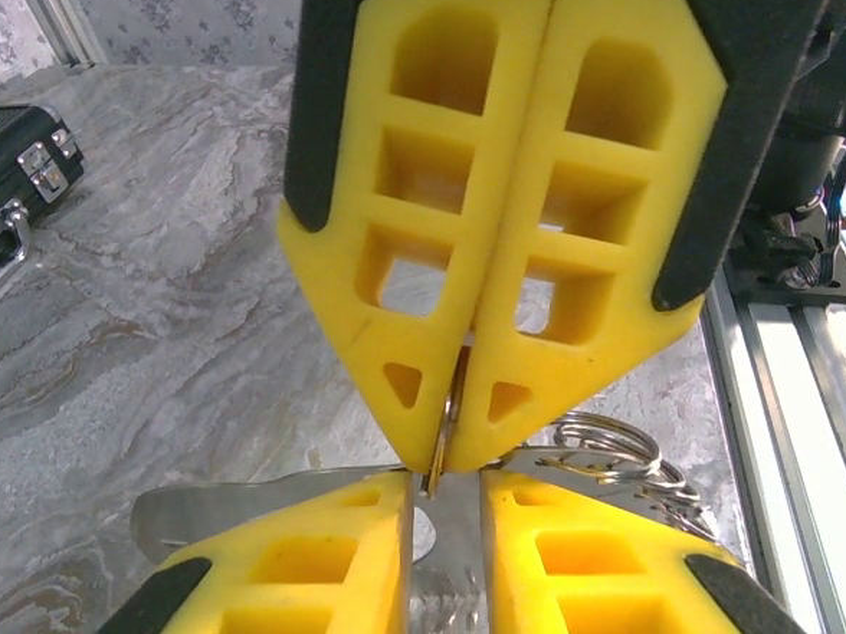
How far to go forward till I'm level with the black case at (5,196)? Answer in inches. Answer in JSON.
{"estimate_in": 12.2}
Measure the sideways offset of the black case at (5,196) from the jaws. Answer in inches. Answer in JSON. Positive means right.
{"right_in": -12.1}
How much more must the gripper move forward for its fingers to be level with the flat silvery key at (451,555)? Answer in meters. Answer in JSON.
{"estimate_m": 0.097}
